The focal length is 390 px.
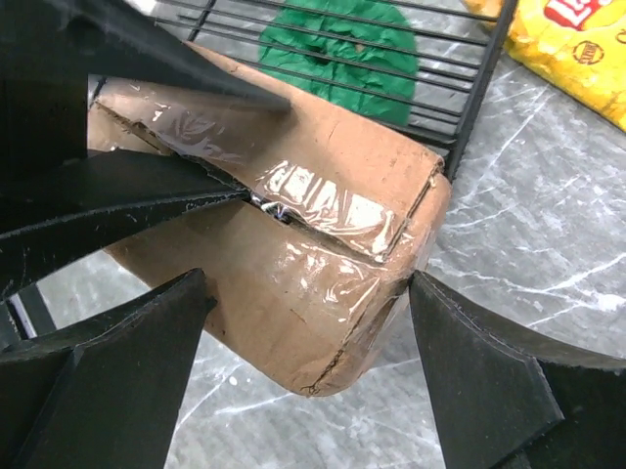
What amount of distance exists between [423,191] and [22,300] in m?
0.480

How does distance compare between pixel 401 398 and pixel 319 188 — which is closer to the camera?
pixel 319 188

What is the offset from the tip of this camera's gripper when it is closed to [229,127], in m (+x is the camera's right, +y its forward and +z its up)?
(-0.032, 0.010, 0.062)

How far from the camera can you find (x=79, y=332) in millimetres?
85

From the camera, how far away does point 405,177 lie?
0.139 metres

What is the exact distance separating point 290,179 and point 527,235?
10.71 inches

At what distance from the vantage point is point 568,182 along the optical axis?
1.119 feet

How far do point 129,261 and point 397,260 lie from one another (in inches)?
4.39

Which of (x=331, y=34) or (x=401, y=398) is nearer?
(x=331, y=34)

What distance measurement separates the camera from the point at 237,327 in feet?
0.472

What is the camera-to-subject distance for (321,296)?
0.135 metres

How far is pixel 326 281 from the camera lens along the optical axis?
5.33 inches

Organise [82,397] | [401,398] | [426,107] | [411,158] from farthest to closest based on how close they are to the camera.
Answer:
[426,107] → [401,398] → [411,158] → [82,397]

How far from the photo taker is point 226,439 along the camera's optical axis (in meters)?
0.343

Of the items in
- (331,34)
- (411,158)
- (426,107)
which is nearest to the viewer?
(411,158)

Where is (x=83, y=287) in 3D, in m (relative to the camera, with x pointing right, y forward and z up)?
(-0.257, 0.413, -0.060)

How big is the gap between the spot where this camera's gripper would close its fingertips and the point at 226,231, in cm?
3.7

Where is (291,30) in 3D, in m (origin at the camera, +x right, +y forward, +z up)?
(-0.021, 0.280, 0.148)

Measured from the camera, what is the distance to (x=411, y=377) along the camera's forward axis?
1.071ft

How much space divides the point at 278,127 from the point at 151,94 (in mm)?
66

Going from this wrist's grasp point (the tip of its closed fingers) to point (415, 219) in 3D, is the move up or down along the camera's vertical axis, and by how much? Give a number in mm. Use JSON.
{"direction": "up", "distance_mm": 23}

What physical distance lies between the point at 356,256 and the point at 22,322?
45.4 cm

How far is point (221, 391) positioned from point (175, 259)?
0.245 metres

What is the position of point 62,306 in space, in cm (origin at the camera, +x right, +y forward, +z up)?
(-28.0, 41.3, -8.0)

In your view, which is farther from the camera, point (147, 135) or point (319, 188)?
point (147, 135)

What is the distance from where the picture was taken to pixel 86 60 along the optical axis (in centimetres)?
9.6

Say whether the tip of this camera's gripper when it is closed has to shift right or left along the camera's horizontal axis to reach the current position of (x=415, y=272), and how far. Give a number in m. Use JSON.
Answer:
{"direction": "right", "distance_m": 0.040}
